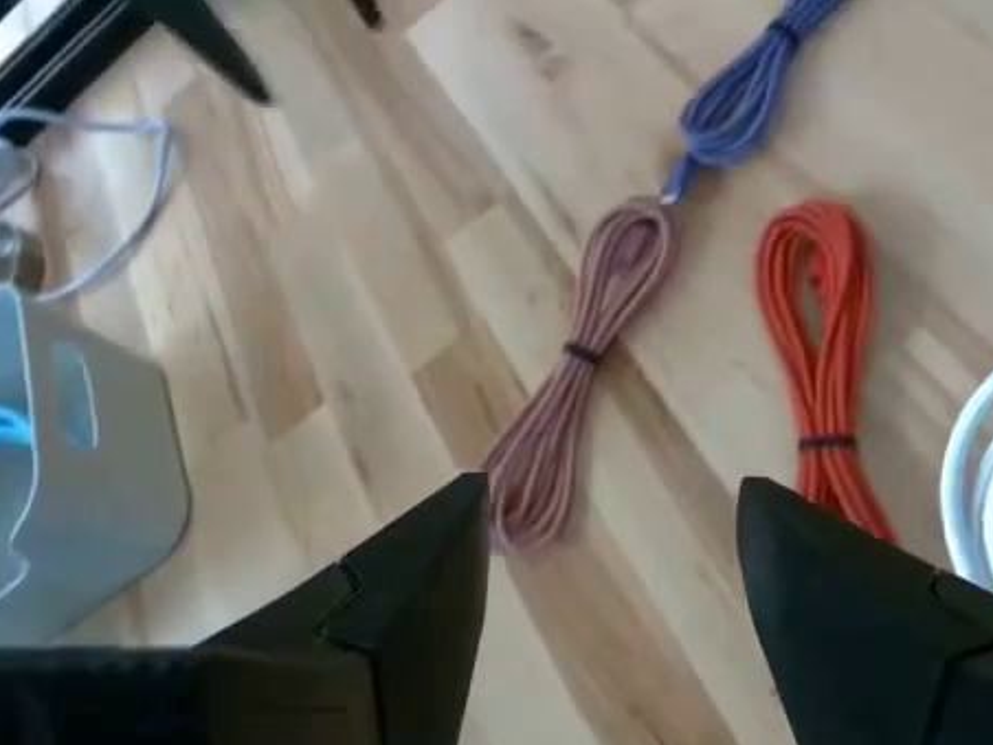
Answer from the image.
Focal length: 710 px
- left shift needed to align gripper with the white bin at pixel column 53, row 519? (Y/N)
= Y
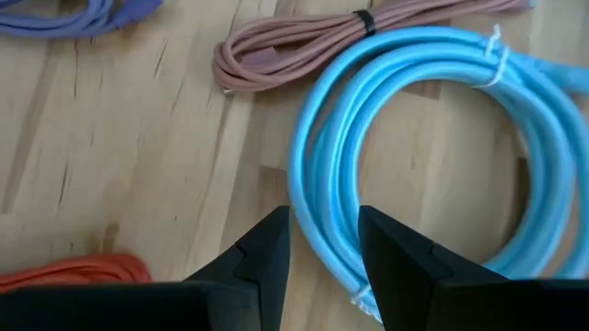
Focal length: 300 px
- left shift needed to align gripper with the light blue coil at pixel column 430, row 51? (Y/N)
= N
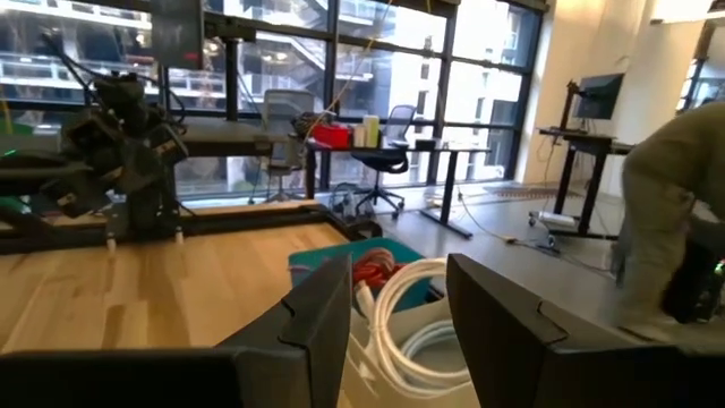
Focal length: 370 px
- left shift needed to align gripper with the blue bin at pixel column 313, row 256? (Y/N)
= Y
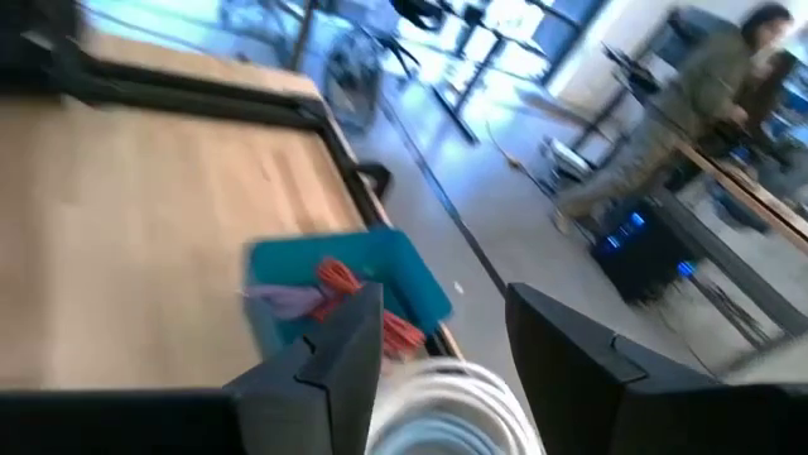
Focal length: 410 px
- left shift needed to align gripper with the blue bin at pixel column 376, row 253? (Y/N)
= Y
